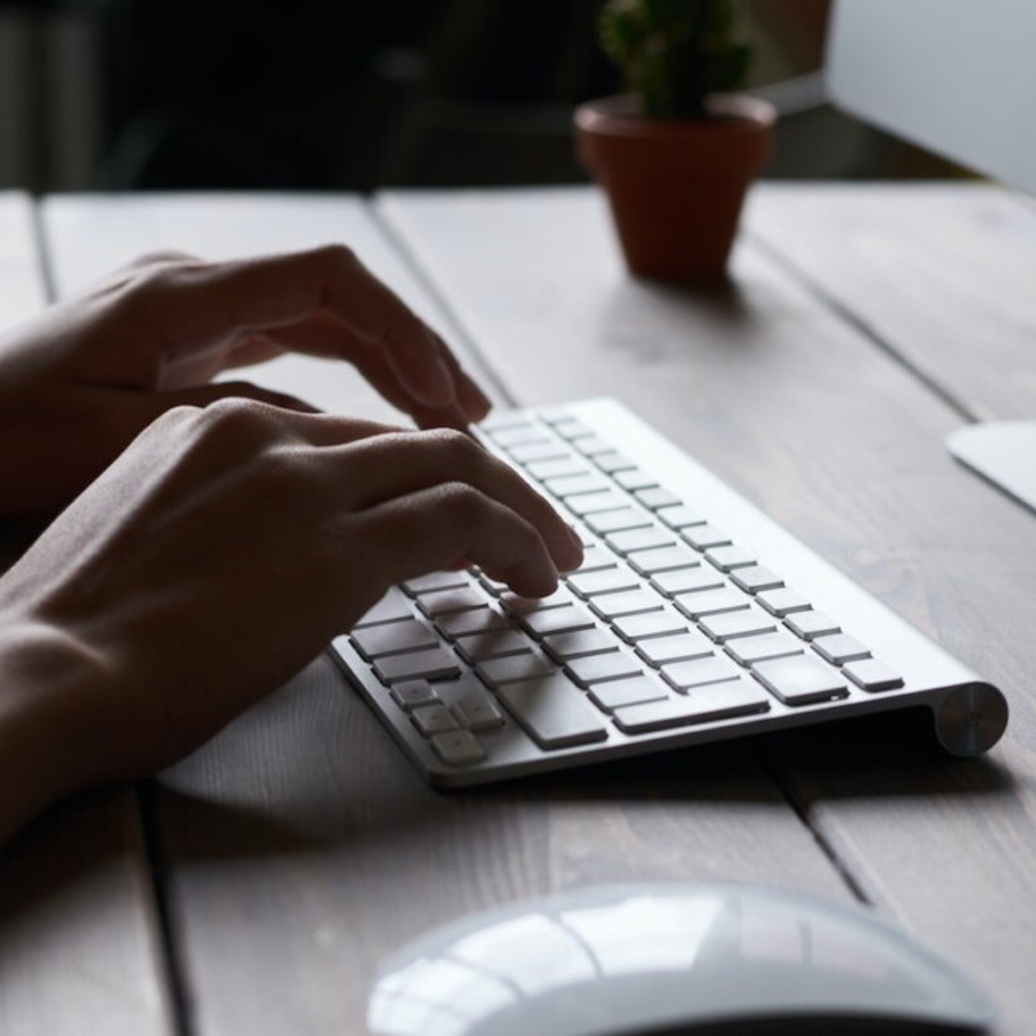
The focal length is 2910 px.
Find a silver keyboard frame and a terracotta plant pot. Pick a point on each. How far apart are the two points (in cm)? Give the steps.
Silver keyboard frame: pixel (800, 569), depth ≈ 72.1 cm
Terracotta plant pot: pixel (676, 178), depth ≈ 107.8 cm
Difference in the image plane ≈ 13.5 cm
Depth difference = 107.8 - 72.1 = 35.7 cm
Straight-line distance = √(difference in the image plane² + depth difference²) = √(13.5² + 35.7²) = 38.2 cm
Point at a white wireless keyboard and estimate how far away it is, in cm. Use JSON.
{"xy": [641, 625], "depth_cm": 68.8}
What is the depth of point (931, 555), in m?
0.783
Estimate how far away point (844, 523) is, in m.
0.807
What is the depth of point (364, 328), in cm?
83.9
